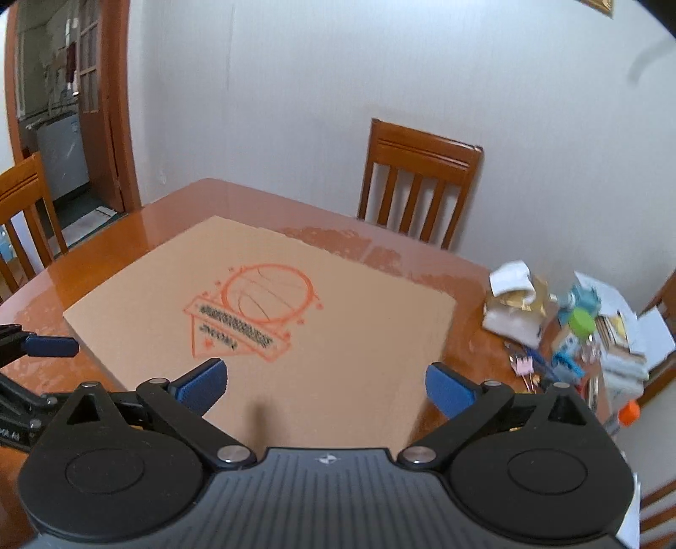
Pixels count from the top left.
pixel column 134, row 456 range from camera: 0.048 m
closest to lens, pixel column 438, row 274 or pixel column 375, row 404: pixel column 375, row 404
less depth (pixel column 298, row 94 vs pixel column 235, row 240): pixel column 235, row 240
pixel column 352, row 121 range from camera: 1.050 m
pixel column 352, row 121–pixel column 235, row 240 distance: 0.947 m
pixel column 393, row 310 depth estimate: 0.255 m
